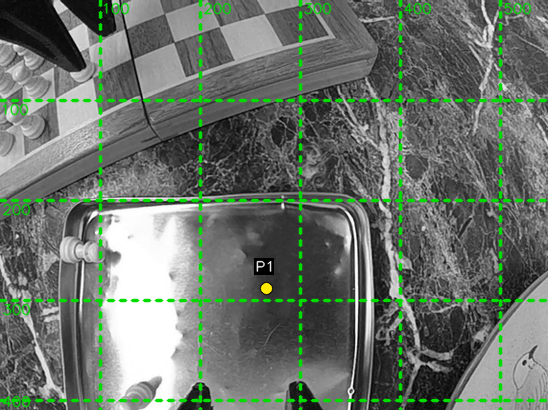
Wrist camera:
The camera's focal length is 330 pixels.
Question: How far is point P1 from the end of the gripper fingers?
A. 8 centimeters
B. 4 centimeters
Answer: A.

